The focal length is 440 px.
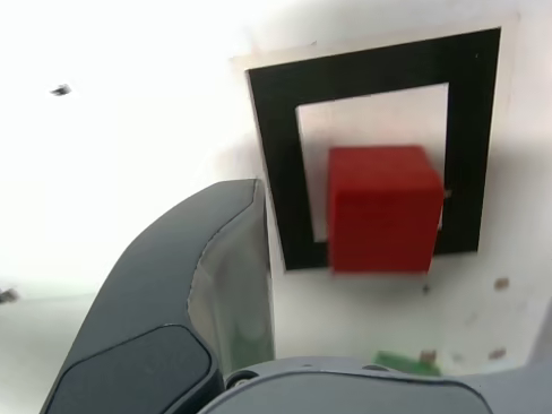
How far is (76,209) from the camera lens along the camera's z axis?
8.60 inches

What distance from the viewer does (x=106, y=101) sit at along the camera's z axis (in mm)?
189

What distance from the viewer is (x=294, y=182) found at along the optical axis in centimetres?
20.7

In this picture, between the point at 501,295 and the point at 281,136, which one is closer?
the point at 281,136

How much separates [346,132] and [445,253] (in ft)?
0.277

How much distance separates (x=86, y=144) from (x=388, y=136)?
0.135 meters

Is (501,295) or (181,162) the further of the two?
(501,295)

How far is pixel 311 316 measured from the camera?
25.1 cm

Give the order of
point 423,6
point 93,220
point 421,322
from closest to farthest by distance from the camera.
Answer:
point 423,6, point 93,220, point 421,322

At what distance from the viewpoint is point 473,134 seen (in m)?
0.192

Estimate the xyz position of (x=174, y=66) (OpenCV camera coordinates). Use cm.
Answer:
(-4.1, -5.7, 18.1)

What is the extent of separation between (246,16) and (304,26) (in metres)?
0.023

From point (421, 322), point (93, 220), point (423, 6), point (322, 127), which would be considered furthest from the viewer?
point (421, 322)

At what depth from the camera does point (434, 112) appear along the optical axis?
0.615 ft

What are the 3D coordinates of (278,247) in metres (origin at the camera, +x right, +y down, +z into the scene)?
(0.001, 0.021, 0.226)

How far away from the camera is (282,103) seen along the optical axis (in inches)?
7.39

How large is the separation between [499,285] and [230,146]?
158mm

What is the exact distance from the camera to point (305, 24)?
17.1 centimetres

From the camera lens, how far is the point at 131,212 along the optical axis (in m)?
0.218

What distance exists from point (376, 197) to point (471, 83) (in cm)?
6.4

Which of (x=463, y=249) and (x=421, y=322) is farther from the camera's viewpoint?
(x=421, y=322)

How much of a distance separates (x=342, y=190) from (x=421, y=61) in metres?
0.062

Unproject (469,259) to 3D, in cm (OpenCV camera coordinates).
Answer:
(9.8, 2.7, 22.6)
